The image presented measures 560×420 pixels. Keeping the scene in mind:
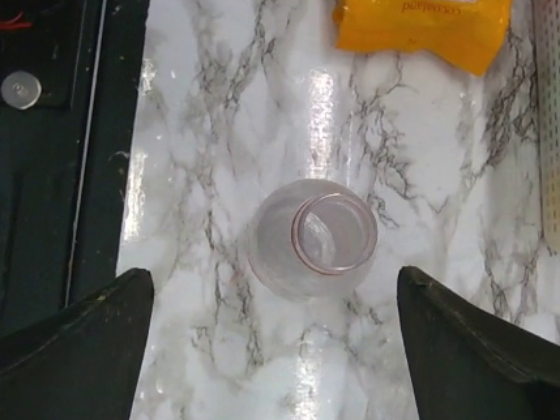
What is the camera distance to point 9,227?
0.39 m

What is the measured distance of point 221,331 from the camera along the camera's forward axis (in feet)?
1.30

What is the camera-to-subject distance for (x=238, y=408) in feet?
1.28

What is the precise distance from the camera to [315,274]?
189 mm

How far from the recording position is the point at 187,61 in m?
0.42

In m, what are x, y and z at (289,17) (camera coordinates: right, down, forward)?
(0.008, -0.160, 0.425)

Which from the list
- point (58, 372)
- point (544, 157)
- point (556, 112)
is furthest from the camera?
point (544, 157)

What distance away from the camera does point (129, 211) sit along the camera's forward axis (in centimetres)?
40.1

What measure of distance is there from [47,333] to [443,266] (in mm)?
361

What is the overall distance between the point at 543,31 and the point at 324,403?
1.129 ft

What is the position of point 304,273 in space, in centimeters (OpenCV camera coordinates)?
(0.9, 2.4, 19.3)

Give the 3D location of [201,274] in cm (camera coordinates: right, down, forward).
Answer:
(-6.1, 5.0, 39.9)

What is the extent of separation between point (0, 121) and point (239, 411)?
28.9 cm

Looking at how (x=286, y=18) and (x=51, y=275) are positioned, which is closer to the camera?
(x=51, y=275)

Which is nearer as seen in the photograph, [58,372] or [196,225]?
[58,372]

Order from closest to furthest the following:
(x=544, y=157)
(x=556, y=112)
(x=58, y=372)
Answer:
(x=58, y=372) < (x=556, y=112) < (x=544, y=157)

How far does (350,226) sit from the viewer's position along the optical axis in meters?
0.19

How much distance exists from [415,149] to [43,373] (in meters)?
0.38

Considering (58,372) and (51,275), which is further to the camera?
(51,275)

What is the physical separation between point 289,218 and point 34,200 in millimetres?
273

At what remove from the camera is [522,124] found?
43.0 cm

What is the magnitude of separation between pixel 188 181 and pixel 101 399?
303 mm

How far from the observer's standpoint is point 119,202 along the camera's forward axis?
40.3 centimetres
